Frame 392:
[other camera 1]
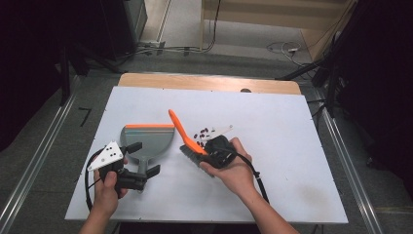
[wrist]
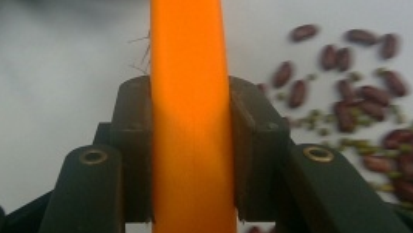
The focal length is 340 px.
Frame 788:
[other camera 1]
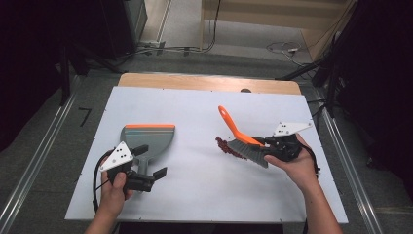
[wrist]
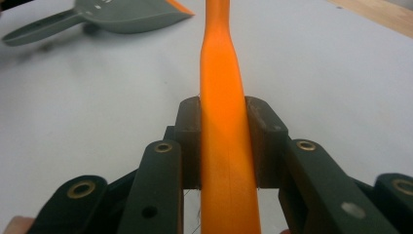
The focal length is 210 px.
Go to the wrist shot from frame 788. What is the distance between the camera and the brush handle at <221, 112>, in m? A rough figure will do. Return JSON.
{"result_m": 0.09}
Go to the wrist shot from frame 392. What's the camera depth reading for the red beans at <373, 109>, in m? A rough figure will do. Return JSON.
{"result_m": 0.19}
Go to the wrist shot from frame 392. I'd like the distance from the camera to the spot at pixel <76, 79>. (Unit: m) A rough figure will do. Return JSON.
{"result_m": 0.19}
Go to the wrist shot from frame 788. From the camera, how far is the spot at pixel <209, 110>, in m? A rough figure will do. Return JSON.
{"result_m": 0.09}
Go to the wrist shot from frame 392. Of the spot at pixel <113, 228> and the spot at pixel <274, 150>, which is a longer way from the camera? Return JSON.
{"result": "spot at pixel <274, 150>"}
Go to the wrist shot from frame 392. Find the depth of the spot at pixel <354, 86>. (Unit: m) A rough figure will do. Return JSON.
{"result_m": 0.20}
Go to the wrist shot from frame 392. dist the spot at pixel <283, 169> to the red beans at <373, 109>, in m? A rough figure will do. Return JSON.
{"result_m": 0.13}
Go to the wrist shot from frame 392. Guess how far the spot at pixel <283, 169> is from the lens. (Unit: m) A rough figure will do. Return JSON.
{"result_m": 0.08}
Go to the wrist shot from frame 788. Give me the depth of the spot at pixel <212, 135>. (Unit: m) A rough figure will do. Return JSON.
{"result_m": 0.09}
